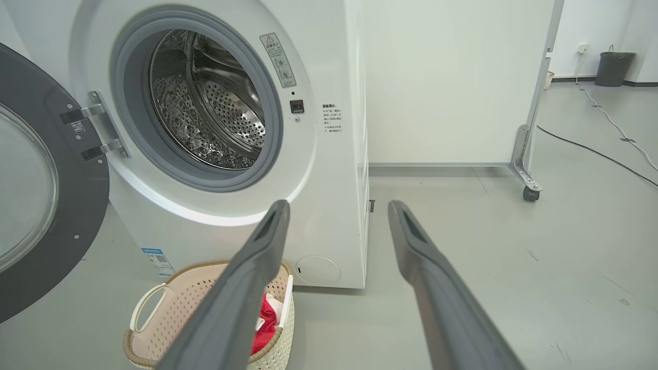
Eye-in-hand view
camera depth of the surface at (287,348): 47.1 cm
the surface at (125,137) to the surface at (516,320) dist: 90.3 cm
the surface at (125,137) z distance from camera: 50.2 cm
